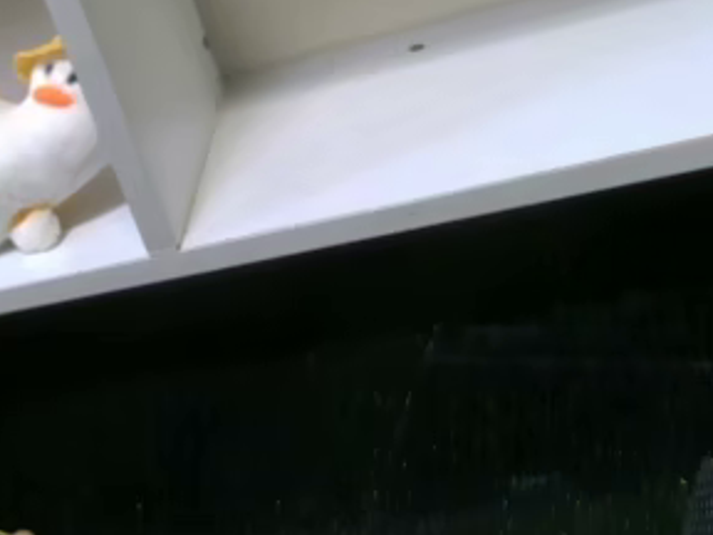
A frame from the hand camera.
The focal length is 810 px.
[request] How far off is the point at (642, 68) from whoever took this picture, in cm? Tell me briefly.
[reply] 35.9 cm.
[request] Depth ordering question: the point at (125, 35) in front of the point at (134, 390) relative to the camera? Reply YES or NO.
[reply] YES
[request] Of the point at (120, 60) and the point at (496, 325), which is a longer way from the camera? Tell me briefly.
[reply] the point at (496, 325)
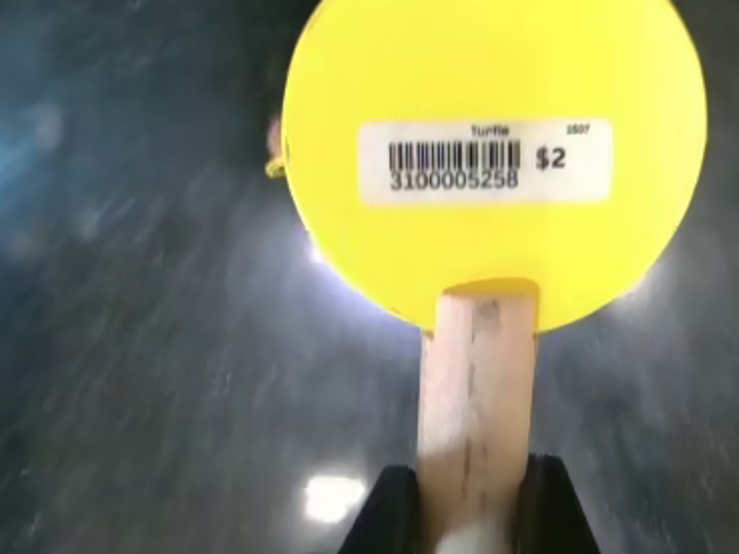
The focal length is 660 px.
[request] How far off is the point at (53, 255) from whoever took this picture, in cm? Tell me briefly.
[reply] 16.1 cm.
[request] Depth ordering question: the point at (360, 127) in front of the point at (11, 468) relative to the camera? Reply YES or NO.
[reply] YES
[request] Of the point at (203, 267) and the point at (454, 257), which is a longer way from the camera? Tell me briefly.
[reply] the point at (203, 267)
